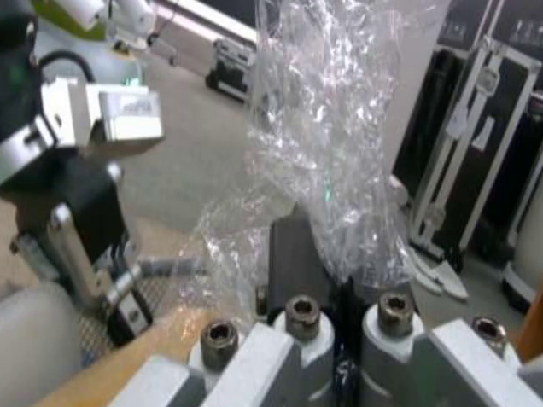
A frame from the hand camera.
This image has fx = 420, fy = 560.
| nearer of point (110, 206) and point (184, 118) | point (110, 206) |
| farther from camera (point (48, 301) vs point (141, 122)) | point (141, 122) |
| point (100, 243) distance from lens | 22.5 cm |
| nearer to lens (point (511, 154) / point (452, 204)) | point (452, 204) |
